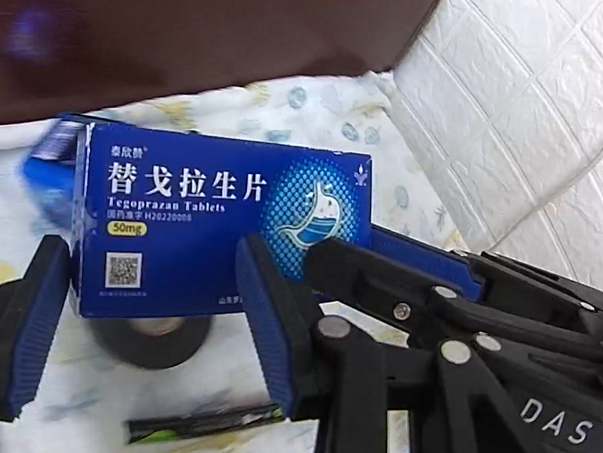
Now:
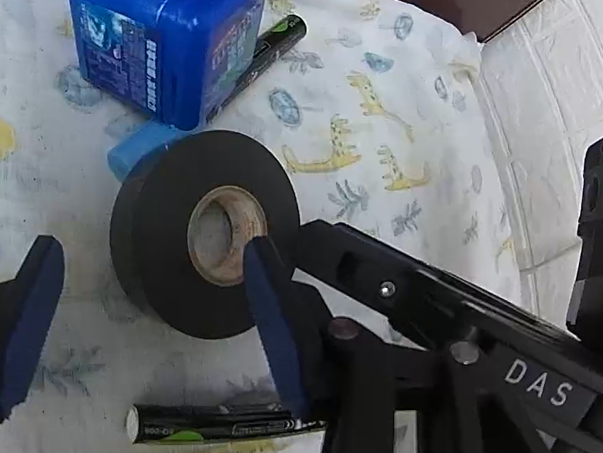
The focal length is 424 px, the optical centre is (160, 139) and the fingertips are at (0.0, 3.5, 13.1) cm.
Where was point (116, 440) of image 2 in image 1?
[118, 446]
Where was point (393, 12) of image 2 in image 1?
[283, 90]
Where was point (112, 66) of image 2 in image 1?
[62, 214]
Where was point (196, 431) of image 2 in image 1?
[171, 430]
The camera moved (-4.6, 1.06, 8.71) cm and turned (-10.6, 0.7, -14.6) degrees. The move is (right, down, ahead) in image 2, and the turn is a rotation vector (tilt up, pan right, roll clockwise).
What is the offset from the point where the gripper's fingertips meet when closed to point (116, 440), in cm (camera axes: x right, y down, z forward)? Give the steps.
Same point in image 1: (118, 446)
Lens distortion: too large to triangulate
Depth by eye ~ 12.6 cm
Right of the camera ~ -1.6 cm
Down from the camera ~ 11.0 cm
Offset = (right, down, depth) - fingertips = (-1.6, 11.0, 12.6) - (0.0, 3.5, 13.1) = (-1.6, 7.5, -0.5) cm
Between the fingers? no
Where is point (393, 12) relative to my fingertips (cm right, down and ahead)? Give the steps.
Same point in image 1: (283, 90)
Lens distortion: too large to triangulate
Depth by eye ~ 25.4 cm
Right of the camera ~ 16.3 cm
Down from the camera ~ -8.9 cm
Offset = (right, down, depth) - fingertips = (16.3, -8.9, 25.4) - (0.0, 3.5, 13.1) = (16.3, -12.4, 12.3) cm
Between the fingers? no
